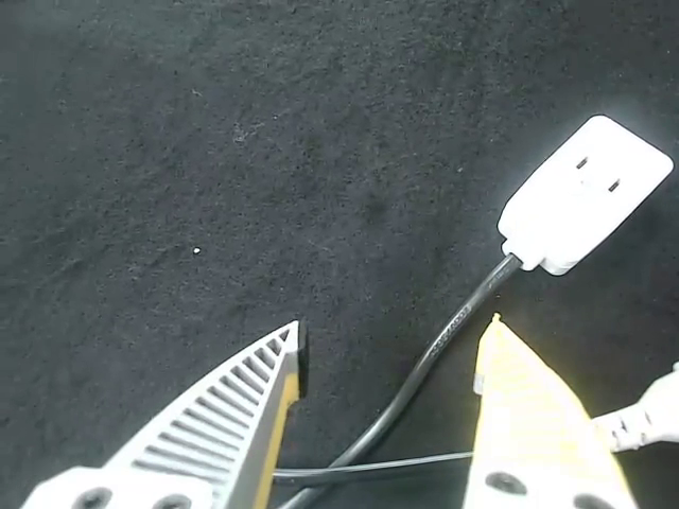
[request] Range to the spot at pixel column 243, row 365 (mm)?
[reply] Maybe 106 mm.
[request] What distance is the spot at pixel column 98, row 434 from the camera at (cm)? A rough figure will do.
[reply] Depth: 16 cm.
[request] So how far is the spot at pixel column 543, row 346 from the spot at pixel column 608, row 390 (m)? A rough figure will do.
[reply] 0.02 m or so.
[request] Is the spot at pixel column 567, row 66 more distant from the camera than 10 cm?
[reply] Yes.
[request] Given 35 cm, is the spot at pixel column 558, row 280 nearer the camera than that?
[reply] Yes.
